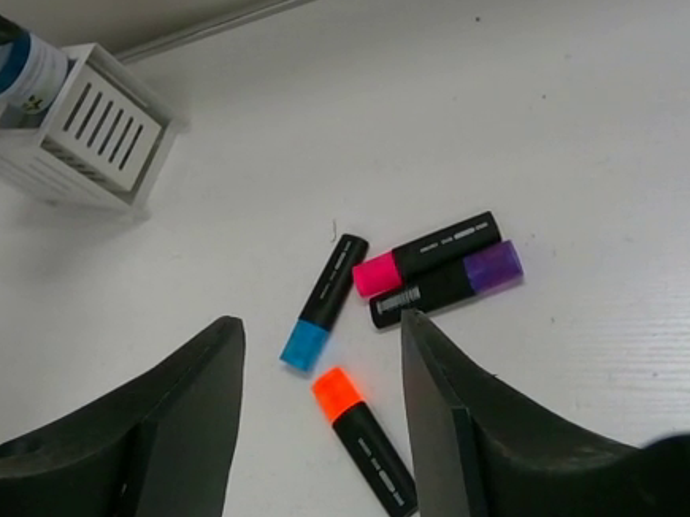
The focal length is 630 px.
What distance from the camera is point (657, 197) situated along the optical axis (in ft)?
1.243

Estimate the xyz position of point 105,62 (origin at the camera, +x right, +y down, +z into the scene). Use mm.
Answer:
(-213, -174, 552)

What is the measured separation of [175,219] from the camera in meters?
0.589

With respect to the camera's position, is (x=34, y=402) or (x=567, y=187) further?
(x=34, y=402)

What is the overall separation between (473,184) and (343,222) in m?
0.105

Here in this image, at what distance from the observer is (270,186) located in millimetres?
545

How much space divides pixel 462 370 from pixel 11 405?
60.8cm

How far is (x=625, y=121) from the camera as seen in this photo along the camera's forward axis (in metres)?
0.409

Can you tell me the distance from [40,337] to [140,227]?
0.148 m

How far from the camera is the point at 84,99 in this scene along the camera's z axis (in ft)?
1.772

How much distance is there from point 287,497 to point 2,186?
58.9 cm

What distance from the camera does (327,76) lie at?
0.566 metres

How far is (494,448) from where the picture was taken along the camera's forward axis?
7.1 centimetres

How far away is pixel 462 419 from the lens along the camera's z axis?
0.084 m

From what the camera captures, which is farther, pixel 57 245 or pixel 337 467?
pixel 57 245

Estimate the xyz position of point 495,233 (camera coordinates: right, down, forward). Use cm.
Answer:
(9.8, -1.6, 41.0)

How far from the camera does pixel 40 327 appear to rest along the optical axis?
623mm

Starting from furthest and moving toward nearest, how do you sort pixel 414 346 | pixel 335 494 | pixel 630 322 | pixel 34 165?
pixel 34 165 > pixel 335 494 > pixel 630 322 > pixel 414 346

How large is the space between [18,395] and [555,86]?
0.550 metres

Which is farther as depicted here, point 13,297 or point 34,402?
point 13,297

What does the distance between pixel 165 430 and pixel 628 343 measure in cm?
32.6

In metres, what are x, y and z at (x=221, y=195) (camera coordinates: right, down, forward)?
(-0.113, -0.057, 0.571)

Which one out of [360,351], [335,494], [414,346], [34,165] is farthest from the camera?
[34,165]
